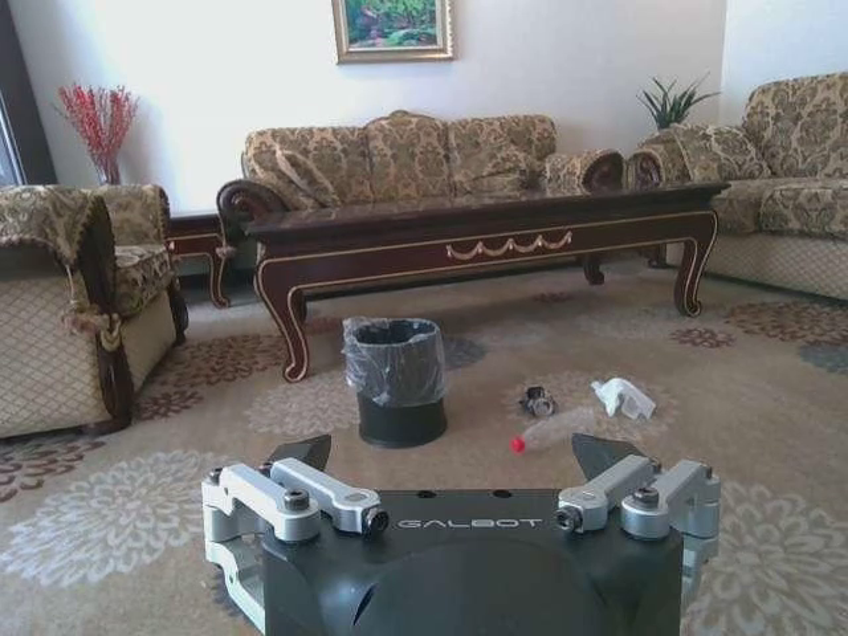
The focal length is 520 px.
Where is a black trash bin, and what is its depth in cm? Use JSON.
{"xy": [395, 357], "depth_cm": 116.8}
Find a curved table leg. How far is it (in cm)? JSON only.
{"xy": [284, 298], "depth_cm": 162.7}
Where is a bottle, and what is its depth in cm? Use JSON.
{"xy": [551, 431], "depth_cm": 121.1}
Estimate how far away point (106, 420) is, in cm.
140.5
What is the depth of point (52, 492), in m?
1.161
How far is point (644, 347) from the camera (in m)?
1.741
